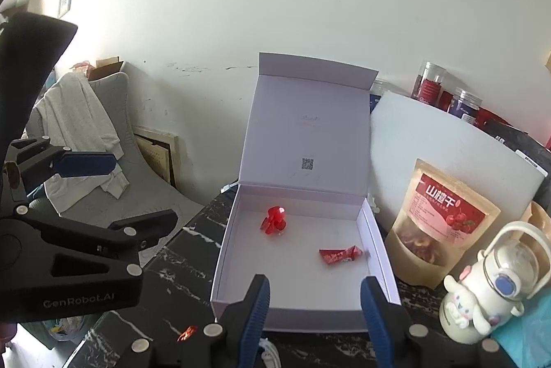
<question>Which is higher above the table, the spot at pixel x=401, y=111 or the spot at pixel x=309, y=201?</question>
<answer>The spot at pixel x=401, y=111</answer>
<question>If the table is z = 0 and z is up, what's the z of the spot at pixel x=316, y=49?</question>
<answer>276 millimetres</answer>
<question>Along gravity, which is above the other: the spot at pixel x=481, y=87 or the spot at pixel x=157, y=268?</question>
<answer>The spot at pixel x=481, y=87</answer>
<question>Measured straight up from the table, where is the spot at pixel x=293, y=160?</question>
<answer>97 millimetres</answer>
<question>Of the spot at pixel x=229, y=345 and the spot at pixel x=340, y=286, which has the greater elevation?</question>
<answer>The spot at pixel x=229, y=345</answer>
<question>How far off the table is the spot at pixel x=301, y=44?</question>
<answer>283 millimetres</answer>
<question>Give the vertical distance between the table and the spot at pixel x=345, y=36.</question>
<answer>324 millimetres</answer>
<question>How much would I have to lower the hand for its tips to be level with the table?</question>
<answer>190 millimetres</answer>
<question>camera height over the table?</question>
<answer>299 millimetres</answer>
